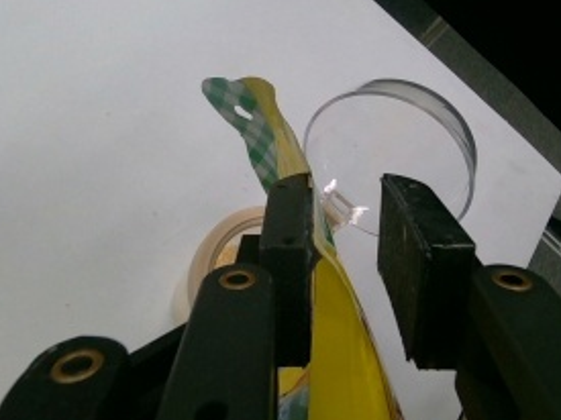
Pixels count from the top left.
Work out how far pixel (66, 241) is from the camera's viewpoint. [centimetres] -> Estimated at 28.3 cm.
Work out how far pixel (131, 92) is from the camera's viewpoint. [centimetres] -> Estimated at 33.0 cm.
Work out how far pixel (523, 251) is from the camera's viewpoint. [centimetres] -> Estimated at 39.5 cm.
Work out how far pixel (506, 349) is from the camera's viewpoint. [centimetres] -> Estimated at 6.0 cm.
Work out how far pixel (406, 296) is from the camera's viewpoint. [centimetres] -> Estimated at 8.6 cm.
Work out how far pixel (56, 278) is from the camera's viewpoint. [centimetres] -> Estimated at 27.4 cm.
